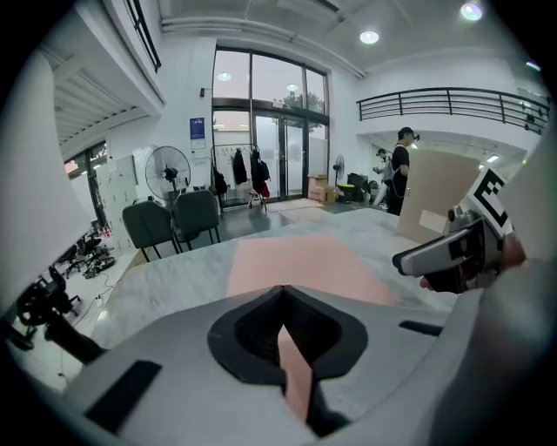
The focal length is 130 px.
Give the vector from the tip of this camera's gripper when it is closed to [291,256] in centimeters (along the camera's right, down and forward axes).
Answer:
(2.4, 4.0, 22.6)

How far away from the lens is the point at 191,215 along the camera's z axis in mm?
1053

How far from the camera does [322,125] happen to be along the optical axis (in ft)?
11.863

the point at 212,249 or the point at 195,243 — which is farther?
the point at 195,243

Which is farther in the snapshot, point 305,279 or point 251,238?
point 251,238

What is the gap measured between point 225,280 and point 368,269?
33.0 centimetres

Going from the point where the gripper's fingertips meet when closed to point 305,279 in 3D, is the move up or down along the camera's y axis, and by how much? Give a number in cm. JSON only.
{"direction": "down", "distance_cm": 7.0}

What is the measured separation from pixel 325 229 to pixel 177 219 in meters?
1.197

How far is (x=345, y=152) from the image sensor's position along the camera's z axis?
12.903ft

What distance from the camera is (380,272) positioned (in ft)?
0.835

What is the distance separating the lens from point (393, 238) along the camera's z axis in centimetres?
38.9

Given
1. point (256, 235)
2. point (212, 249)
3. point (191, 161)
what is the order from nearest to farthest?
point (212, 249) → point (256, 235) → point (191, 161)

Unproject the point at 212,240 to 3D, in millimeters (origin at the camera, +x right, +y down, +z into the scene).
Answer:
(-944, 284, 1729)

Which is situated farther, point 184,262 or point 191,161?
point 191,161

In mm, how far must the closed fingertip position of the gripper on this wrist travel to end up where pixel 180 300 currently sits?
246

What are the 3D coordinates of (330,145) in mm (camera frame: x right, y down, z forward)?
(1692, -2511, 3906)

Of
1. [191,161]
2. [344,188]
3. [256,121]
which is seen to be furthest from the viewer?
[344,188]

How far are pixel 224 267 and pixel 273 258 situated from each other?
0.127 metres

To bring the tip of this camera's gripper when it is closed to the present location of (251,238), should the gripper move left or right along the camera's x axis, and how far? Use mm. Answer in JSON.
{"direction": "left", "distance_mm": 100}

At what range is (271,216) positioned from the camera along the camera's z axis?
2758 millimetres

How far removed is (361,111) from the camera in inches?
138.57

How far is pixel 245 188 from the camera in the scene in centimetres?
323.2

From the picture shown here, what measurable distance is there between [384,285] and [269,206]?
10.748 feet

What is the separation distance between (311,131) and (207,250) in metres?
4.407

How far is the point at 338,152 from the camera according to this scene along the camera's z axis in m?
3.853

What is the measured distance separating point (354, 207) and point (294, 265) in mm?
3608

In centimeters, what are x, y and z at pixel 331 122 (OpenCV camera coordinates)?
(168.4, -322.8, 356.3)
